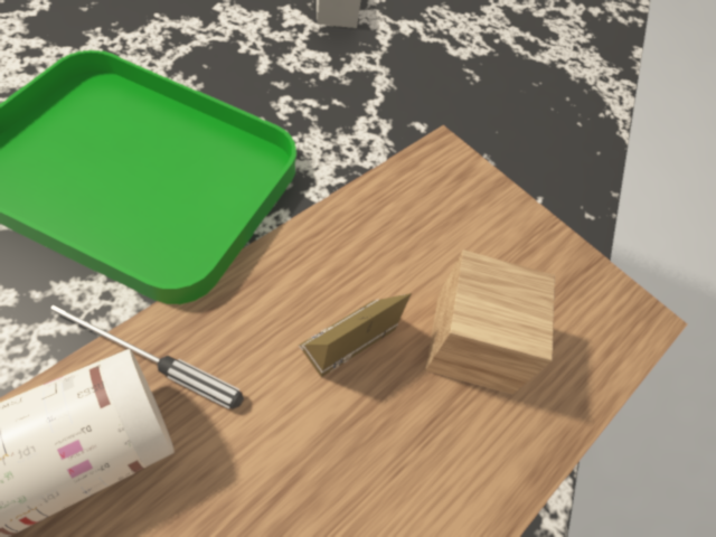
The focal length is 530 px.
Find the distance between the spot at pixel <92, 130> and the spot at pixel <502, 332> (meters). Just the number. 0.357
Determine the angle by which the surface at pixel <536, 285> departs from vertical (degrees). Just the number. 90
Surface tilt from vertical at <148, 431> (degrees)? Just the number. 43
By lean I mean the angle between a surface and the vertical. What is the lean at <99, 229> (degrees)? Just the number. 90
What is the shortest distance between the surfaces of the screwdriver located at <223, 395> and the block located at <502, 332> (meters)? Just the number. 0.122
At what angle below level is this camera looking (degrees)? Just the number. 57
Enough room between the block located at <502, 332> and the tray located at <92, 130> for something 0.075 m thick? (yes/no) Yes.
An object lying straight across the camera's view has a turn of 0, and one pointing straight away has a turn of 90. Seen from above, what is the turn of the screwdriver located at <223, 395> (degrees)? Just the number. 24
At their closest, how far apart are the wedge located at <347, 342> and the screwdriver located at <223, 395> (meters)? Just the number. 0.048
